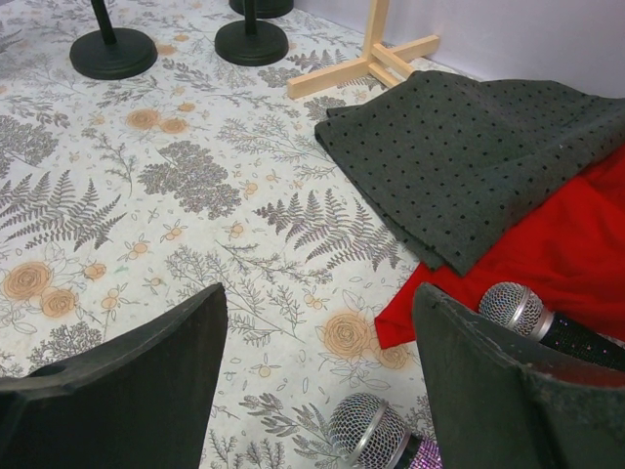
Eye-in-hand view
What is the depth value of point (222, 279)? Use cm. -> 39.3 cm
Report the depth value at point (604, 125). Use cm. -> 44.9 cm
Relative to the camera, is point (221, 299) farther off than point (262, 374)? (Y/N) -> N
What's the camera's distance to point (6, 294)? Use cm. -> 37.0 cm
